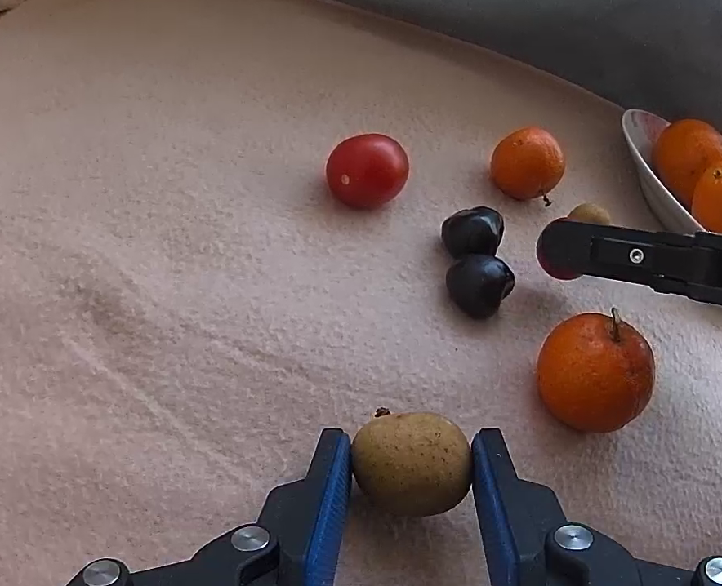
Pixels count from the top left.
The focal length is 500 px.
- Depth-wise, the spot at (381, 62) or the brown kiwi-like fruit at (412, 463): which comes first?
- the brown kiwi-like fruit at (412, 463)
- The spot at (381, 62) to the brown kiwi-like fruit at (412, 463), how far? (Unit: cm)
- 25.2 cm
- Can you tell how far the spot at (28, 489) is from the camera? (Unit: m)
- 0.096 m
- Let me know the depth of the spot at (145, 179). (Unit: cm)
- 17.0 cm
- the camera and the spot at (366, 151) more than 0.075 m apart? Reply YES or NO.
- YES
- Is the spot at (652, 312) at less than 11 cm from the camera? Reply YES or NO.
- NO
